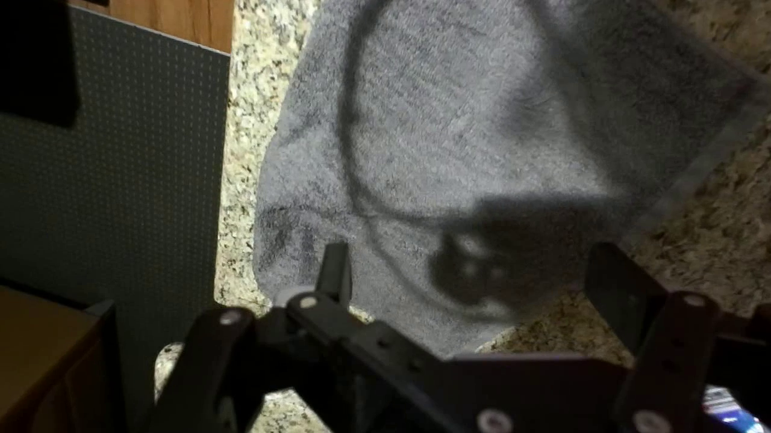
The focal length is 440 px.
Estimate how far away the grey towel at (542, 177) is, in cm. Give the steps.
Actual span ~ 38.1 cm
Endpoints: (260, 177), (704, 177)
Apparent span = 704 - 260 = 444 px
Depth = focal length * actual span / apparent span = 440 * 38.1 / 444 = 37.8 cm
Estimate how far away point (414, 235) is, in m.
0.424
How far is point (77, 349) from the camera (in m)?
1.790
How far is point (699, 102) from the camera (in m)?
0.328
